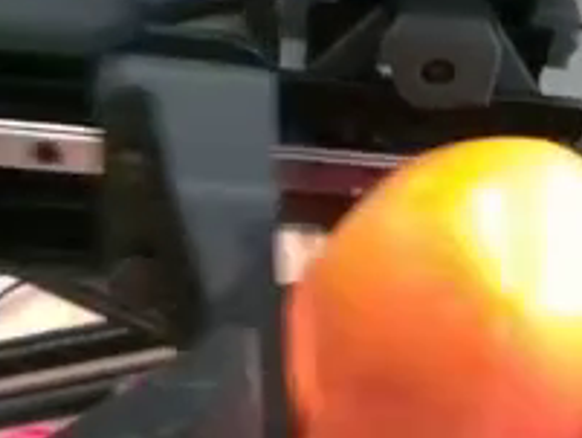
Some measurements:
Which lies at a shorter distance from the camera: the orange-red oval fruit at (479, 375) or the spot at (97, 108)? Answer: the orange-red oval fruit at (479, 375)
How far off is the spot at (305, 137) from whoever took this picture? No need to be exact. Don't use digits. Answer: one hundred seventy millimetres
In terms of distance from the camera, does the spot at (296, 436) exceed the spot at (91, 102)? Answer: nope
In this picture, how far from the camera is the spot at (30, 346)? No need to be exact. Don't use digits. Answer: six hundred ninety-four millimetres
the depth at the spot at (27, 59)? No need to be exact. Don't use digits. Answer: one hundred sixty-four millimetres
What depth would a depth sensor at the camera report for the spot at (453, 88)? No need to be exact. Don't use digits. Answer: one hundred sixty-six millimetres
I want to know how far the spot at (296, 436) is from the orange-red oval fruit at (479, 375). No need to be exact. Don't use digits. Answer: thirty millimetres
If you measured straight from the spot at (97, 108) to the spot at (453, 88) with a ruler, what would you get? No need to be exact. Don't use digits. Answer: sixty-two millimetres
